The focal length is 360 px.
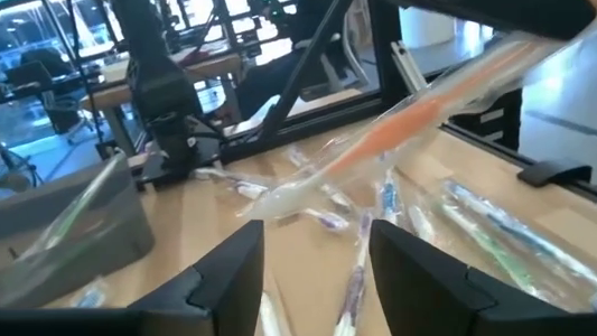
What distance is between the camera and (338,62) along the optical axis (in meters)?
2.221

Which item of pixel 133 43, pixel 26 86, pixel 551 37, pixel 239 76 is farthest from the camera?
pixel 26 86

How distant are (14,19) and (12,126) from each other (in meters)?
1.063

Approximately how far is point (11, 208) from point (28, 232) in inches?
1.40

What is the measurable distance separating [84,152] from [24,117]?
2.547 ft

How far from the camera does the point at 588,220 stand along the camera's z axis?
0.292 meters

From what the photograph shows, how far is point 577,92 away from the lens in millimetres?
2447

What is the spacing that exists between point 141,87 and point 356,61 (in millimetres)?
1957

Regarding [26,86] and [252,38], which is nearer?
[252,38]

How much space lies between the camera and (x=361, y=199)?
1.285ft

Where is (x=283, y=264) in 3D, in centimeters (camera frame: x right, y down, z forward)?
(-1.3, 8.8, 32.8)

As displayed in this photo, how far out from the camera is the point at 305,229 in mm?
368

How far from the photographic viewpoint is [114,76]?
5.926ft

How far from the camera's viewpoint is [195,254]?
0.371 meters

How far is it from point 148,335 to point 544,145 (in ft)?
7.761

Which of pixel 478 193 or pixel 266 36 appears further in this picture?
pixel 266 36

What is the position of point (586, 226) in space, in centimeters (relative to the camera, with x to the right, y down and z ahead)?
(22.5, 4.6, 28.5)

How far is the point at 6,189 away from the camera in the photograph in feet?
8.690

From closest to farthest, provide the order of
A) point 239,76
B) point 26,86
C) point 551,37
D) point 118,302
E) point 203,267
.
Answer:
point 203,267 < point 551,37 < point 118,302 < point 239,76 < point 26,86

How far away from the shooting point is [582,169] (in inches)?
13.43

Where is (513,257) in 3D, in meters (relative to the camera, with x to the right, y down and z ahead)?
(0.160, 0.066, 0.270)

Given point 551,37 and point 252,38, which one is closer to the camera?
point 551,37

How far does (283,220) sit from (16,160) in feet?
11.438
